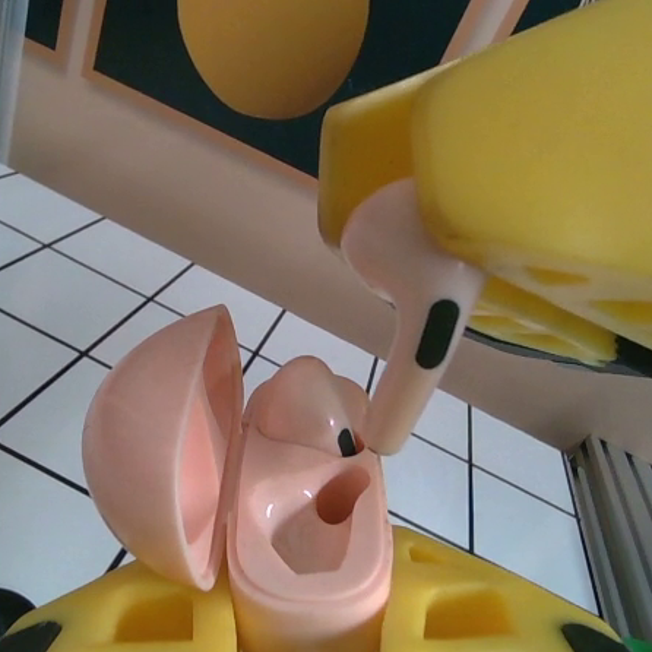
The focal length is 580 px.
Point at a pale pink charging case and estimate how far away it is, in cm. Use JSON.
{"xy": [198, 486], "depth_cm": 7.1}
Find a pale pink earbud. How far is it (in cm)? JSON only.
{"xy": [431, 288], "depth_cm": 5.6}
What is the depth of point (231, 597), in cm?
6.7
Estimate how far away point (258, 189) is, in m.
0.585
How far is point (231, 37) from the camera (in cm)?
53.2
